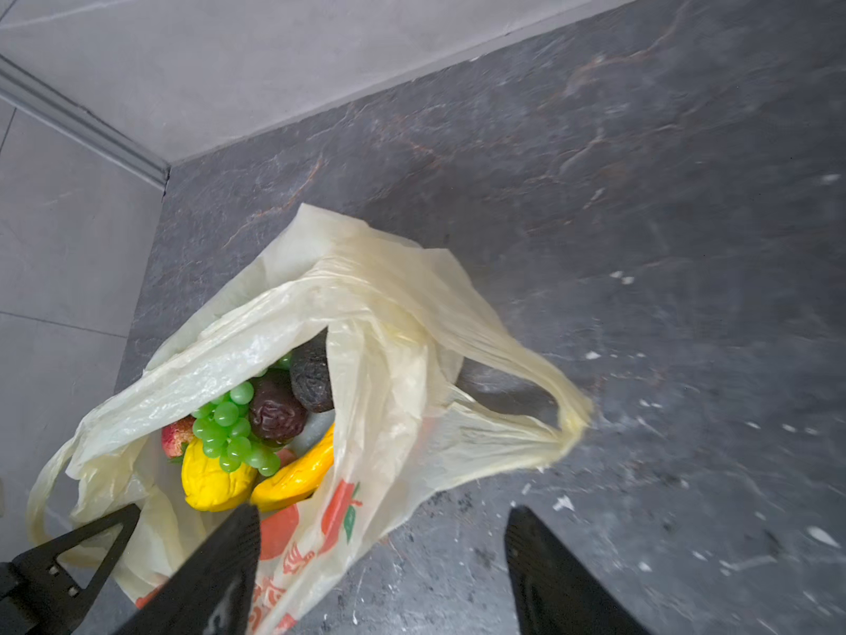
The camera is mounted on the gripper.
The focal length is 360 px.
Gripper needs to go left or right to reach the plastic bag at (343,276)? -> Left, no doubt.
how far ahead along the gripper direction is the plastic bag
Report lengths in millimetres. -> About 109 mm along the axis.
How far are the gripper fingertips from the yellow plastic lemon at (217,490), in millimetres? -> 278 mm from the fingertips.
As the gripper's camera sees it, which way, up or down, to aim at the plastic bag? -> Nudge it up.
